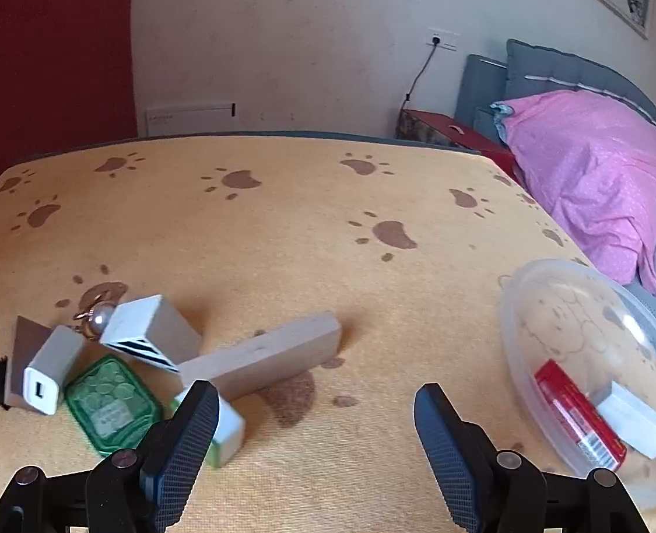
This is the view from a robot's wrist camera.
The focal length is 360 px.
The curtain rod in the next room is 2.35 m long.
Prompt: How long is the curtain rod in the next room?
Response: 2.35 m

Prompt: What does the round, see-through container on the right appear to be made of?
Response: It appears to be made of clear plastic.

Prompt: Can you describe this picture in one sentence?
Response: Two black gripper fingers reach over a tan covered surface holding small objects such as a green case, a long block and a round container, with a bed in the background.

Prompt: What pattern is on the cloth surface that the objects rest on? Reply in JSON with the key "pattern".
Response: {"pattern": "paw prints"}

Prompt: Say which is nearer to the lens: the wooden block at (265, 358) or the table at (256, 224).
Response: the wooden block

